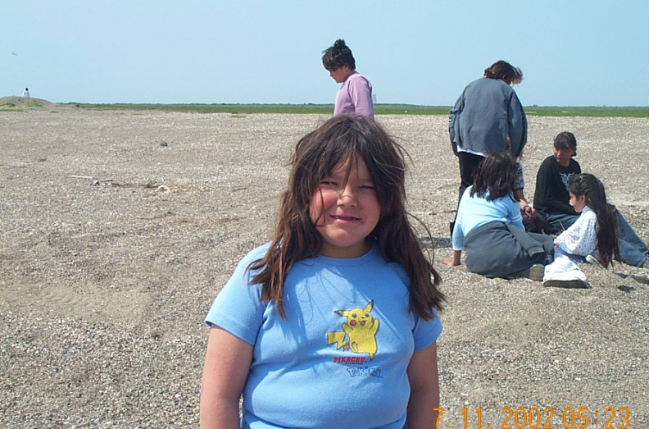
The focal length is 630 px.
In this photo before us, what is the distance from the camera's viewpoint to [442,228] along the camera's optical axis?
7.78m

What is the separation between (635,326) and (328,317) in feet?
11.2

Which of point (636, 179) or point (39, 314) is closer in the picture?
point (39, 314)

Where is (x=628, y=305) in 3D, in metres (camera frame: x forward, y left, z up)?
(4.71, -2.28, -0.68)

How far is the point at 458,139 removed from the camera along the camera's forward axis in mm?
6410

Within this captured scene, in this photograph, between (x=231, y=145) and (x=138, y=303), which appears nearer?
(x=138, y=303)

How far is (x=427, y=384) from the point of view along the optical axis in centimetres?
199

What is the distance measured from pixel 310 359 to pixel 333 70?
449 centimetres

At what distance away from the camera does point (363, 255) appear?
74.7 inches

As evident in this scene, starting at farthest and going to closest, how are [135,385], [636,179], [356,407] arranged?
[636,179], [135,385], [356,407]

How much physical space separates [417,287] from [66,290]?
4.05 m

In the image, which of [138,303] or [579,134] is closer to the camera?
[138,303]

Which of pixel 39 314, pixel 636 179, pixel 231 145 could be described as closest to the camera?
pixel 39 314

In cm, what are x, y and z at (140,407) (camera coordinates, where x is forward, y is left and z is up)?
(330, 97, -101)

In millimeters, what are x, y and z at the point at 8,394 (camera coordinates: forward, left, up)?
(3391, 1709, -971)

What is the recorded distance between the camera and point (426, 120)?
28625 millimetres

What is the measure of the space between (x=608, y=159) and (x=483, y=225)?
10123 millimetres

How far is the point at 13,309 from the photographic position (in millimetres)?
4645

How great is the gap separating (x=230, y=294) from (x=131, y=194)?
886 centimetres

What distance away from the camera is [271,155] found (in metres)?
16.0

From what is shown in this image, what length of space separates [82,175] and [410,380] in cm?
1151

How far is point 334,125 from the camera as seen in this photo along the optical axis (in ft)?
6.07

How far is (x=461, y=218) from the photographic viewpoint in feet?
19.5
